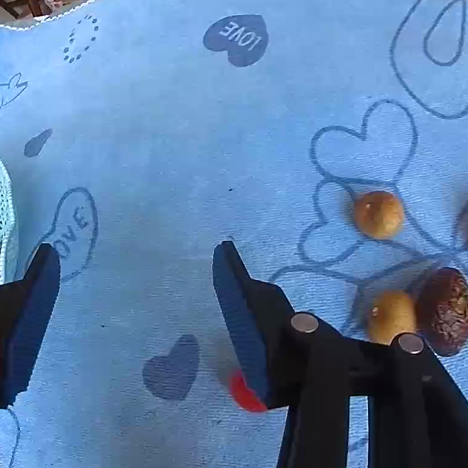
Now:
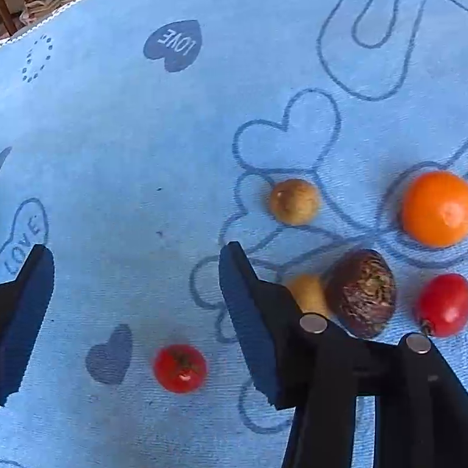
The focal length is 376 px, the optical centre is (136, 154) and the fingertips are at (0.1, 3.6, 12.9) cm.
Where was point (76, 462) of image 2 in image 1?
out of view
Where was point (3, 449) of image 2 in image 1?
[37, 464]
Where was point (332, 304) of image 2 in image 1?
[423, 322]
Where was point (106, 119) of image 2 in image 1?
[159, 107]
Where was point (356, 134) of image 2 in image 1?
[431, 151]
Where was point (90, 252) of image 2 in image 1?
[148, 253]
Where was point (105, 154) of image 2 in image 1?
[162, 145]
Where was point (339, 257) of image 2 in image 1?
[420, 274]
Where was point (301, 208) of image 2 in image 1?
[389, 222]
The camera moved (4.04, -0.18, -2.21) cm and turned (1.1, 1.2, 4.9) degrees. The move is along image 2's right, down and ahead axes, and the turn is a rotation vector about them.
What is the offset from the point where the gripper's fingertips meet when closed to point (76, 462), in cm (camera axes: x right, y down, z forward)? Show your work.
Match in image 1: out of view, so can't triangulate
Depth by eye ≈ 15.8 cm
Right of the camera ≈ -3.4 cm
Down from the camera ≈ 17.4 cm
Offset = (right, down, depth) - fingertips = (-3.4, 17.4, 15.8) - (0.1, 3.6, 12.9) = (-3.5, 13.8, 2.9) cm
Would closing now pinch that exact spot? no
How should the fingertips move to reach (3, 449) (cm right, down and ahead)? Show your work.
Match in image 1: (37, 464)
Lens distortion: too large to triangulate
Depth by eye ≈ 17.9 cm
Right of the camera ≈ -8.7 cm
Down from the camera ≈ 19.4 cm
Offset = (right, down, depth) - fingertips = (-8.7, 19.4, 17.9) - (0.1, 3.6, 12.9) = (-8.8, 15.8, 5.0) cm
Would closing now pinch that exact spot? no
